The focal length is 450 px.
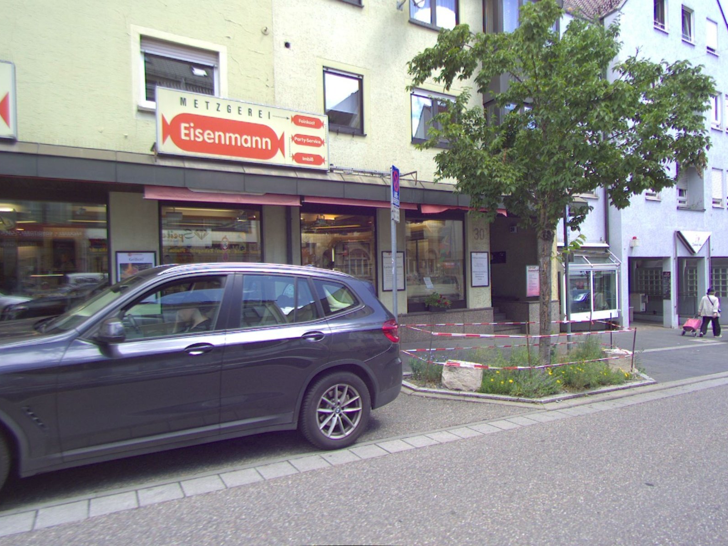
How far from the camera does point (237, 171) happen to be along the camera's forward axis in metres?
7.52

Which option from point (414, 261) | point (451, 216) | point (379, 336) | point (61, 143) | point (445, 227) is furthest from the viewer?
point (414, 261)

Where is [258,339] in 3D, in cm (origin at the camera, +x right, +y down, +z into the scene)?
(-89, 53, 372)

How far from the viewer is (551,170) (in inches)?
266

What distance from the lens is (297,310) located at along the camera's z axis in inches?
184

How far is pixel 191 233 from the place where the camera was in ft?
45.9

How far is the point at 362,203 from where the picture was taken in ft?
29.0

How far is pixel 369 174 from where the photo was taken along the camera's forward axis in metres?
9.05

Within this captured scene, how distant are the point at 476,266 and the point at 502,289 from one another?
11.3ft

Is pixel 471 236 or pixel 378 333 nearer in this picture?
pixel 378 333

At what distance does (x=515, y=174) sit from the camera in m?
7.12

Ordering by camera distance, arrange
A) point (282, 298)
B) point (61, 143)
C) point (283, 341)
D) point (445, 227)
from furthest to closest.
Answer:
point (445, 227), point (61, 143), point (282, 298), point (283, 341)

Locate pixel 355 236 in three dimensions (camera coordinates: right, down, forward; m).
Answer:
(-0.30, -1.25, 15.94)

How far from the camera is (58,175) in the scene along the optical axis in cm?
621

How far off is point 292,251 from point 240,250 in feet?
20.3

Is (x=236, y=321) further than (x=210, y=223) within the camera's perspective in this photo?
No

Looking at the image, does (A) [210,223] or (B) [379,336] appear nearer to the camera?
(B) [379,336]

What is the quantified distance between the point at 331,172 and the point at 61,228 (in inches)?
335

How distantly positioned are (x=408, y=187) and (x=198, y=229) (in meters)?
7.80

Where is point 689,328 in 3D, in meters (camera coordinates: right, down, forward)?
(10.09, 1.66, 14.16)

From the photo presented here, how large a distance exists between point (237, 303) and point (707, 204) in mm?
20924

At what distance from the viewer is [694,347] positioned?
1115 centimetres

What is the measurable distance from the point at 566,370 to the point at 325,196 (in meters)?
4.95
